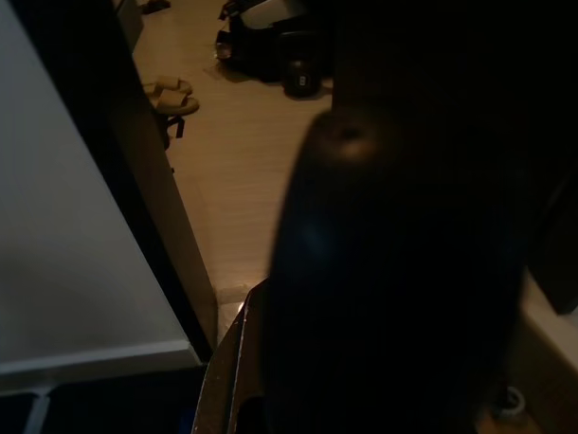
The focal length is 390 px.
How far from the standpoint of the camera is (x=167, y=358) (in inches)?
32.90

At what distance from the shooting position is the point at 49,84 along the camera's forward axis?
1.244ft

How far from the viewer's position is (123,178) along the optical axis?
1.559ft

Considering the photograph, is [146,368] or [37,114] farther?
[146,368]

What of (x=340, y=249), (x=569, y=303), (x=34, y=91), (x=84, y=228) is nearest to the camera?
(x=340, y=249)

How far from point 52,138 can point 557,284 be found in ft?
3.66

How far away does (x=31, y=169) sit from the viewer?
0.45 meters

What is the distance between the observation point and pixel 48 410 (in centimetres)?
83.4

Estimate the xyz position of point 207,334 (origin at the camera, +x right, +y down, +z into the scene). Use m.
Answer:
(-0.177, 0.253, 0.819)

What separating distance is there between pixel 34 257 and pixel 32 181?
15.4 centimetres

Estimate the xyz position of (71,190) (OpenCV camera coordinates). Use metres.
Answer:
(-0.277, -0.033, 0.480)

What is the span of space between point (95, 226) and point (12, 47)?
25.0cm

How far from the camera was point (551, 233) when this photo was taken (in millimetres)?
969

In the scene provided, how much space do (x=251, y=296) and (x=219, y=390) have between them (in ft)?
0.13

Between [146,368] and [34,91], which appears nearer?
[34,91]

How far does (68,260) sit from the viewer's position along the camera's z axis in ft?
1.88

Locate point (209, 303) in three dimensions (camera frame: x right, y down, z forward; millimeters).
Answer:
(-190, 207, 911)

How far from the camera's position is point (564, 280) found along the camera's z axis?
3.100 ft

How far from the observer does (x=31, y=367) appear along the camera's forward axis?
799mm

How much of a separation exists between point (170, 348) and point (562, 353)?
756 millimetres

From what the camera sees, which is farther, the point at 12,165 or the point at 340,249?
the point at 12,165

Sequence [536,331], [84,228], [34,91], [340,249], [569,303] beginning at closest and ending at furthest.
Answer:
[340,249], [34,91], [84,228], [536,331], [569,303]

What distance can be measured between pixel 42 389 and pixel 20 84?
769mm
